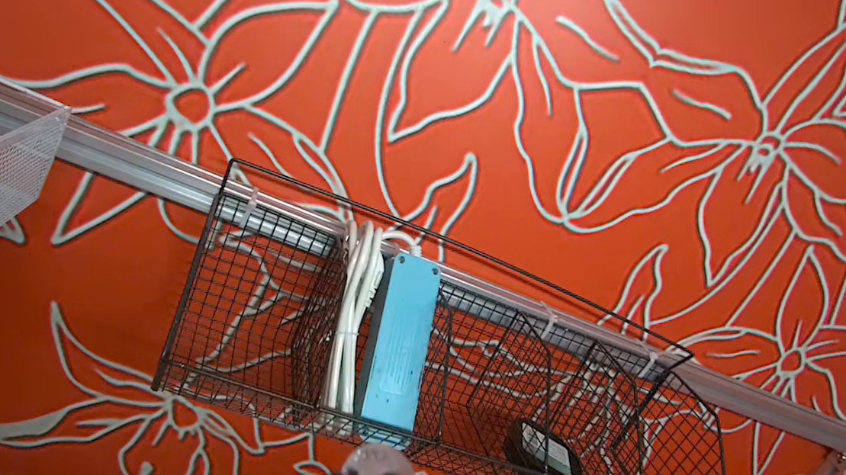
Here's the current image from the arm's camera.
| object width the blue power strip | 5.5cm. |
| estimated depth of the blue power strip | 47.1cm. |
